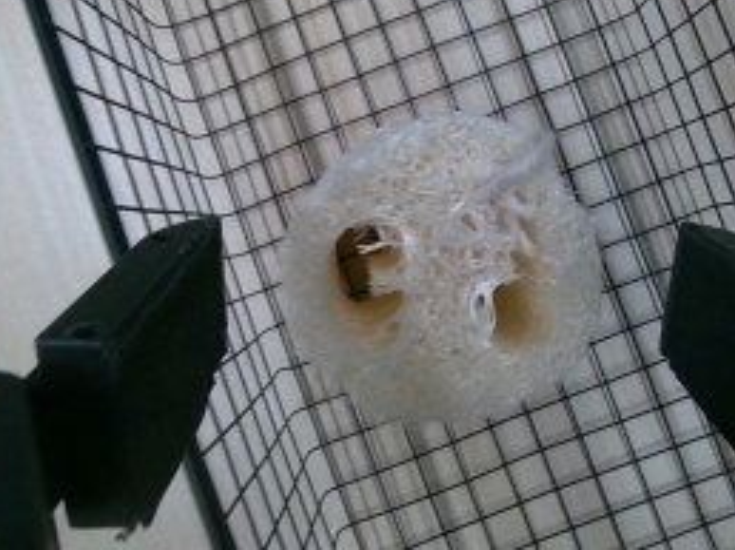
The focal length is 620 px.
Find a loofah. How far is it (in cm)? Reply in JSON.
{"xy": [442, 275], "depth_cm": 11.9}
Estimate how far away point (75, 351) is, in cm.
6.2
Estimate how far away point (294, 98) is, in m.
0.202
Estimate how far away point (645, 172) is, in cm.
19.8
